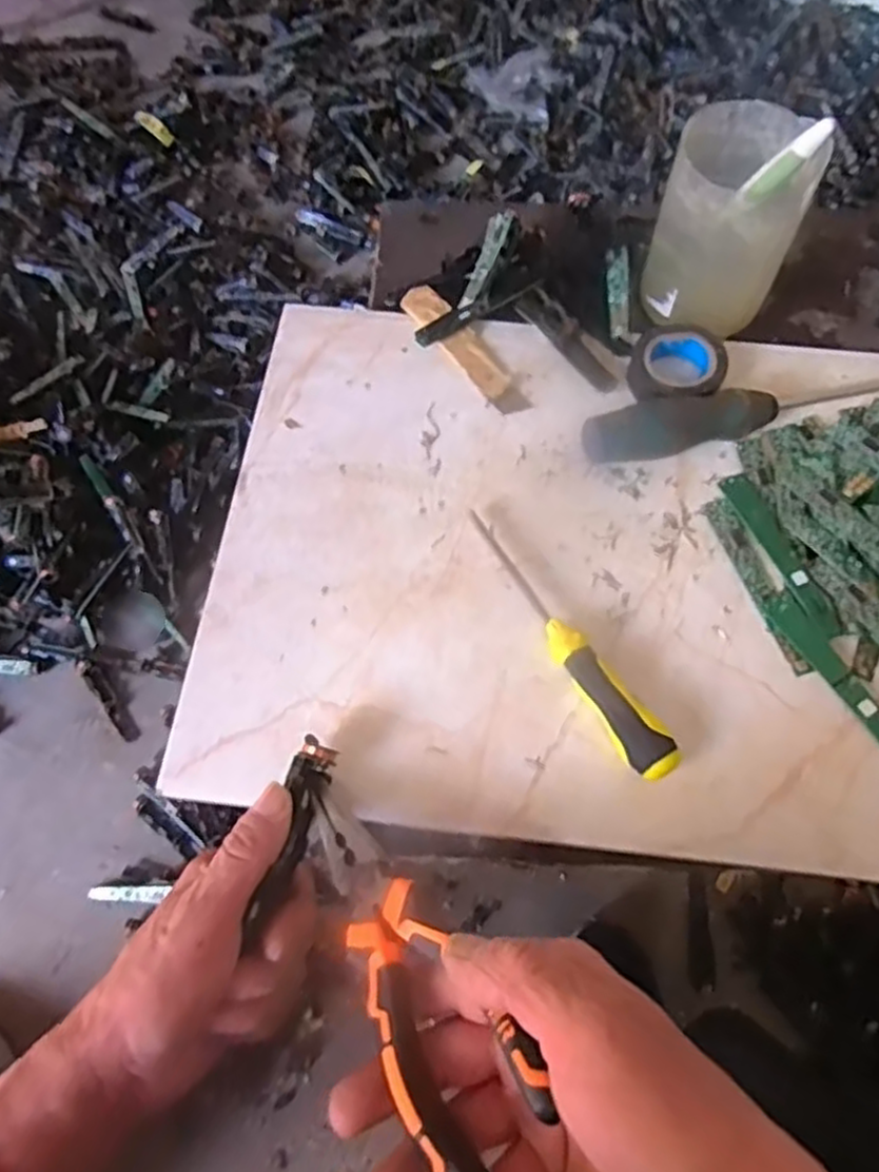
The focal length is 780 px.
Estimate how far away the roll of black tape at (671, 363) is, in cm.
44.0
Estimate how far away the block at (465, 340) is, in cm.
45.9
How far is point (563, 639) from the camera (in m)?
0.36
